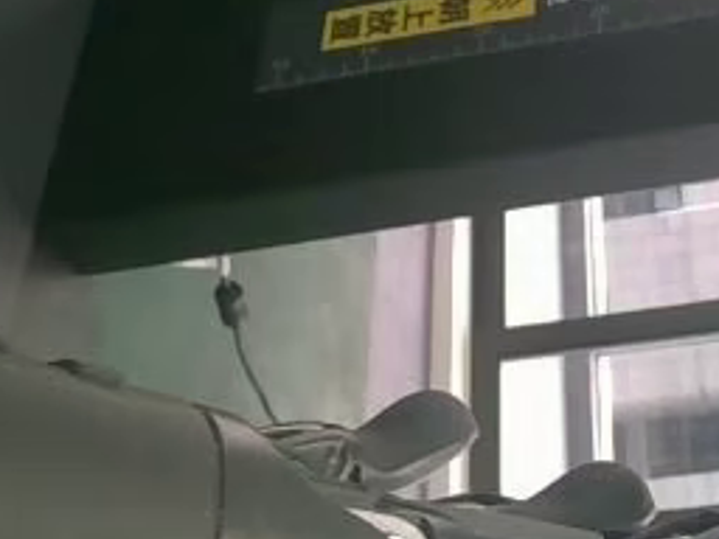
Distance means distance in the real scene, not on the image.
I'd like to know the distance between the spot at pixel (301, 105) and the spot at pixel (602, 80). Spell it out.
Thirteen centimetres
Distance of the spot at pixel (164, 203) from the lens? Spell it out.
Fifty-three centimetres
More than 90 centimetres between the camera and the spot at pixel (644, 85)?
No
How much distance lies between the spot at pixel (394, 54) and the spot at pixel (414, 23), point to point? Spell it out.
Two centimetres
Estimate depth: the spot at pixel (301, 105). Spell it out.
Fifty-three centimetres
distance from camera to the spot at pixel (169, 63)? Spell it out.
Fifty-seven centimetres
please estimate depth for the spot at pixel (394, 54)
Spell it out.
Fifty-two centimetres
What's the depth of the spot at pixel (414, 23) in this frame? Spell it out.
Fifty-three centimetres
